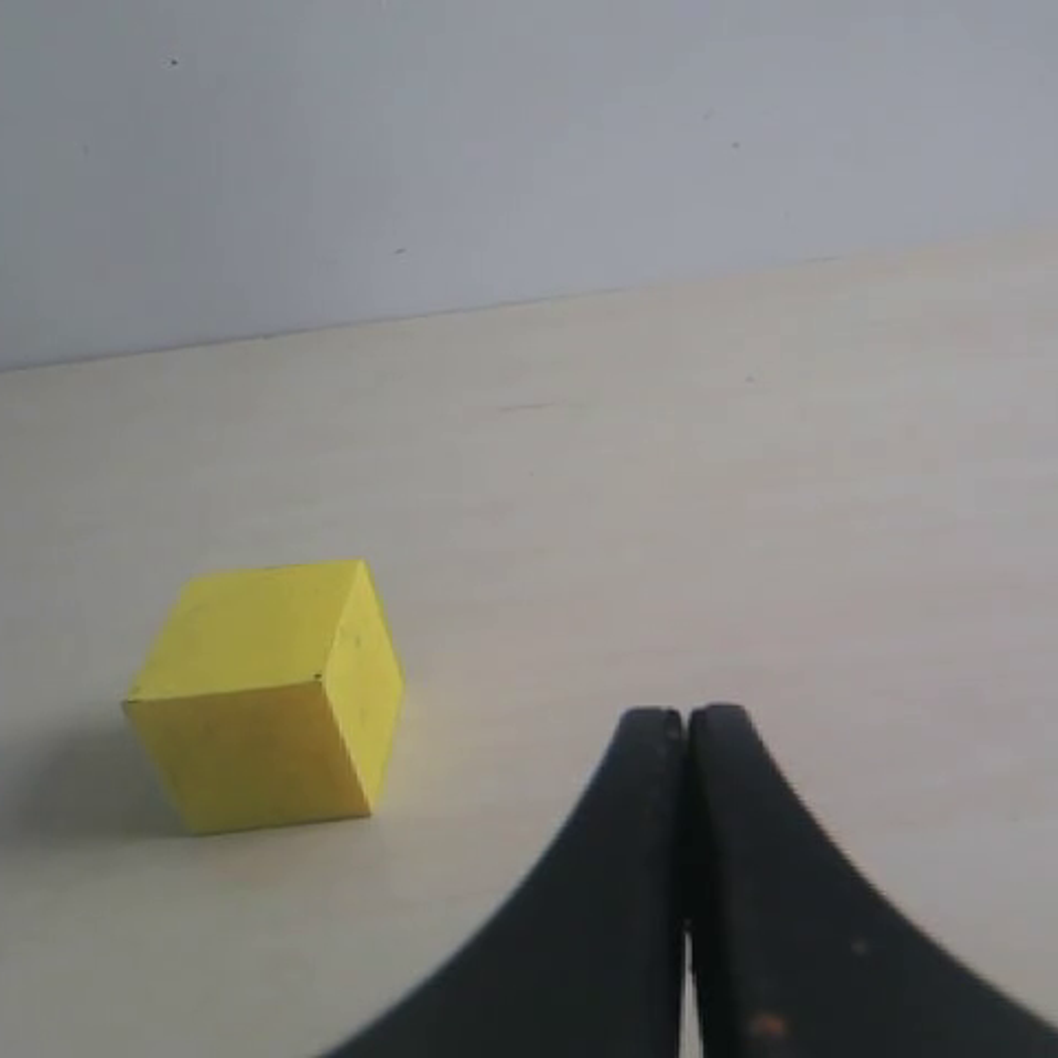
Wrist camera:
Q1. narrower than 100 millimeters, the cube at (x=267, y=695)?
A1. yes

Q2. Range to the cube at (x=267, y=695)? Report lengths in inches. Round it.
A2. 12

